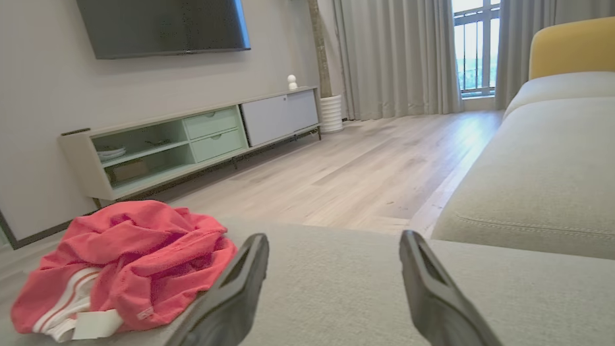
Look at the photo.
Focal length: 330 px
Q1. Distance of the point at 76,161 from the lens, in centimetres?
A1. approximately 184.0 cm

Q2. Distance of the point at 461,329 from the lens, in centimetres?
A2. approximately 6.3 cm

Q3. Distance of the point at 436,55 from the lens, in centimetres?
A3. approximately 335.4 cm

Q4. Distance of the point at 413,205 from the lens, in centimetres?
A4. approximately 134.7 cm

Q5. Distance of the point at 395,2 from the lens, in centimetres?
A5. approximately 347.9 cm

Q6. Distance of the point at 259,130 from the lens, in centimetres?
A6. approximately 254.6 cm

